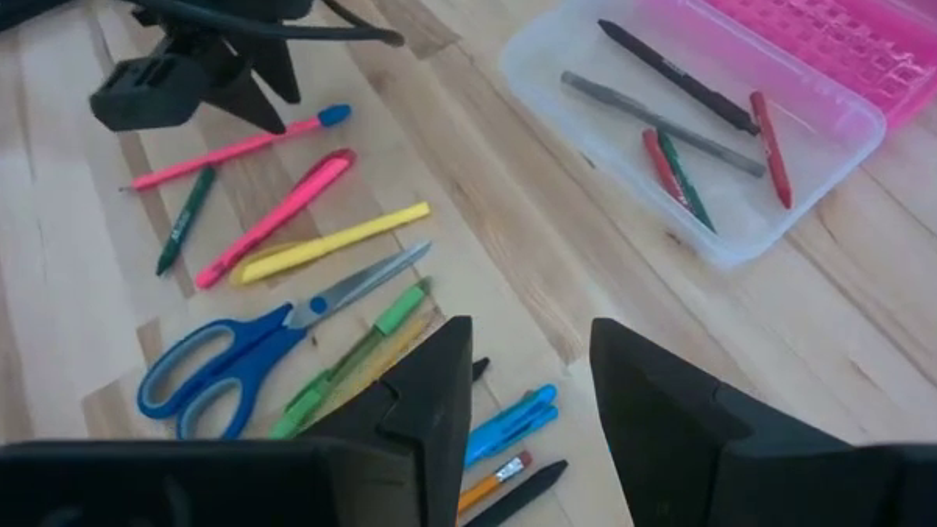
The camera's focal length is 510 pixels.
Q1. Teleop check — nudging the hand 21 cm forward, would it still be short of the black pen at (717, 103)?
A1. yep

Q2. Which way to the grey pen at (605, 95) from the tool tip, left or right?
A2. right

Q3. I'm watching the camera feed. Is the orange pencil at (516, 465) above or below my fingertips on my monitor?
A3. below

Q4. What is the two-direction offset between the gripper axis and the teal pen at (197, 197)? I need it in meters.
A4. left by 0.220 m, then down by 0.037 m

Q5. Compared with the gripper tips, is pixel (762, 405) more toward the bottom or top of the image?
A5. bottom

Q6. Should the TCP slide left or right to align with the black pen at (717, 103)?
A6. right

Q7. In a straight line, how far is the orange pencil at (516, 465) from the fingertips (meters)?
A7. 0.186 m

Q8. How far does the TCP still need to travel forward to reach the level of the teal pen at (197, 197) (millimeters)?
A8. 262 mm

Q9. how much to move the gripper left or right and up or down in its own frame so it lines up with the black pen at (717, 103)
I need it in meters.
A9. right by 0.147 m, then up by 0.029 m

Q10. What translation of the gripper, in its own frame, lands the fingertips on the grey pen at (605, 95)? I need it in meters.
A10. right by 0.075 m, then up by 0.032 m, then forward by 0.281 m

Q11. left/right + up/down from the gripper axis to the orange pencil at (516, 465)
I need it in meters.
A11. right by 0.006 m, then down by 0.145 m

